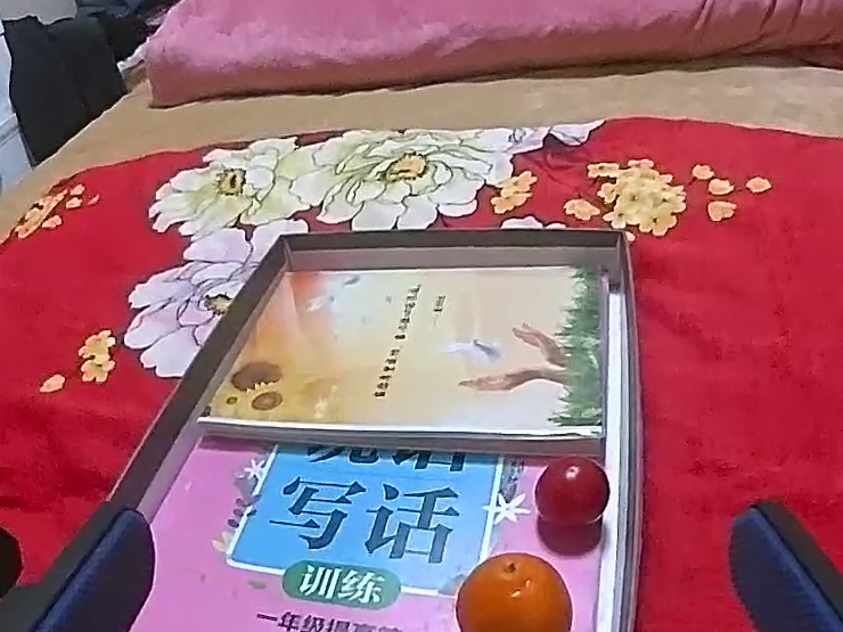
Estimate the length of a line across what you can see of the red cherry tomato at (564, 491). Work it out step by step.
Real size ≈ 3.0 cm
Edge pixels: (534, 491), (608, 491)
Size in the image = 608 - 534 = 74 px
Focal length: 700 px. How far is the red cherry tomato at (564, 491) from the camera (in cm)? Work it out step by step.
Distance = focal length * real size / size in the image = 700 * 3.0 / 74 = 28.4 cm
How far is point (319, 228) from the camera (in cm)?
50.1
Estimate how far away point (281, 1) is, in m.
0.81
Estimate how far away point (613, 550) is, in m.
0.27
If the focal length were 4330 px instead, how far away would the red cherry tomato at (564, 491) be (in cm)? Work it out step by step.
Distance = focal length * real size / size in the image = 4330 * 3.0 / 74 = 175.5 cm
